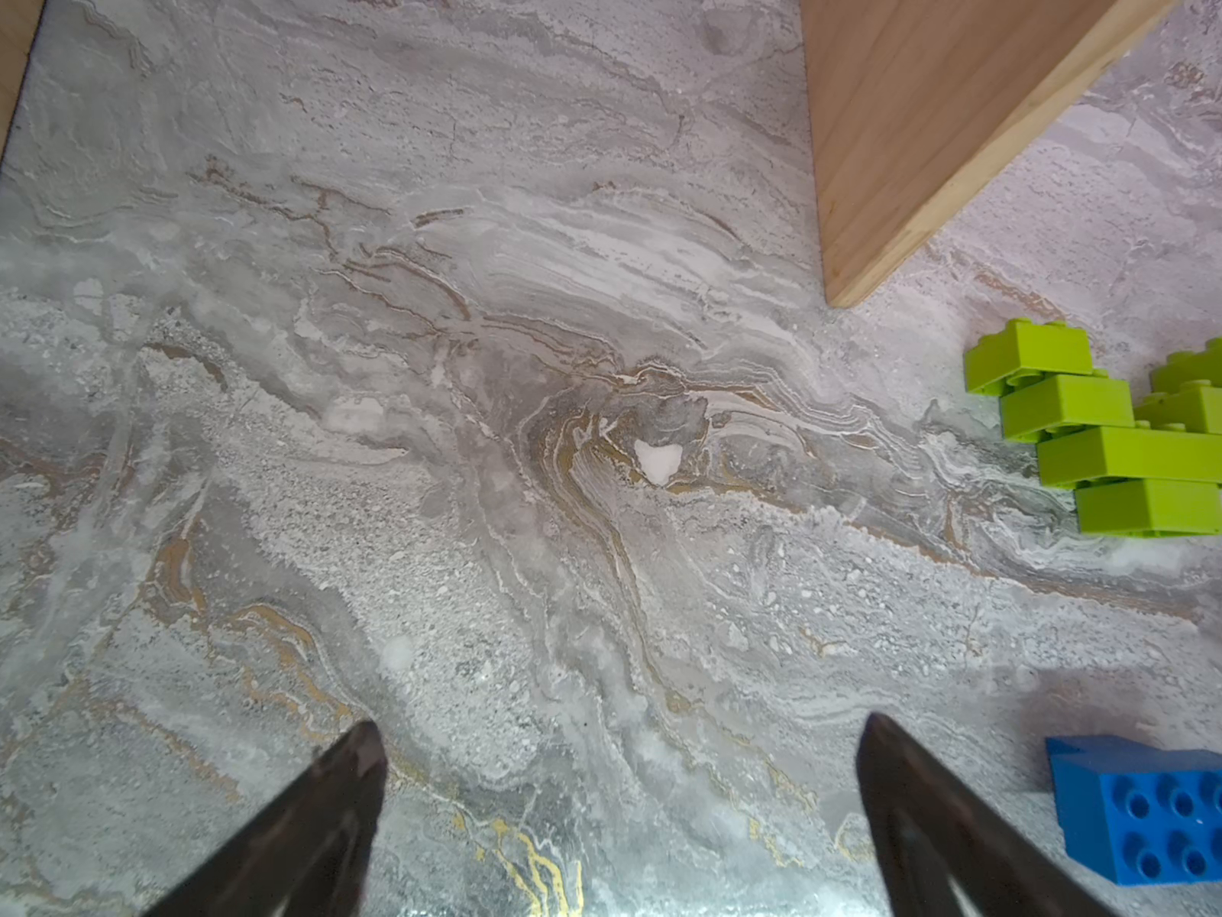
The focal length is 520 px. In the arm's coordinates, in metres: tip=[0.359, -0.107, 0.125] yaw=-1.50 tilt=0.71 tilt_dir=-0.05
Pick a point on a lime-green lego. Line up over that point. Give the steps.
Lime-green lego: at (1029, 351)
Where the gripper would land: (595, 656)
Gap right in the picture ≈ 0.177 m
Gap up in the picture ≈ 0.112 m
Picture right, in the arm's axes = (cos(yaw), sin(yaw)) = (cos(-1.50), sin(-1.50)) = (0.071, -0.997)
Picture up, in the arm's axes = (-sin(yaw), cos(yaw)) = (0.997, 0.071)
Move = gap right · picture right + gap up · picture up = 0.177 · (0.071, -0.997) + 0.112 · (0.997, 0.071) = (0.124, -0.169) m
New position = tip + move = (0.359, -0.107) + (0.124, -0.169) = (0.483, -0.276) m
Distance to move = √(0.124² + (-0.169)²) = 0.210 m
Lined up before the move (within 0.02 m)? 0.210 ≥ 0.02, so no
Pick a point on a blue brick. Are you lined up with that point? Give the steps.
Blue brick: at (1161, 816)
Where the gripper would land: (595, 656)
Gap right in the picture ≈ 0.189 m
Gap up in the picture ≈ -0.046 m
Picture right, in the arm's axes = (cos(yaw), sin(yaw)) = (cos(-1.50), sin(-1.50)) = (0.071, -0.997)
Picture up, in the arm's axes = (-sin(yaw), cos(yaw)) = (0.997, 0.071)
Move = gap right · picture right + gap up · picture up = 0.189 · (0.071, -0.997) + (-0.046) · (0.997, 0.071) = (-0.032, -0.192) m
New position = tip + move = (0.359, -0.107) + (-0.032, -0.192) = (0.327, -0.299) m
Distance to move = √((-0.032)² + (-0.192)²) = 0.195 m
Lined up (within 0.02 m)? 0.195 ≥ 0.02, so no
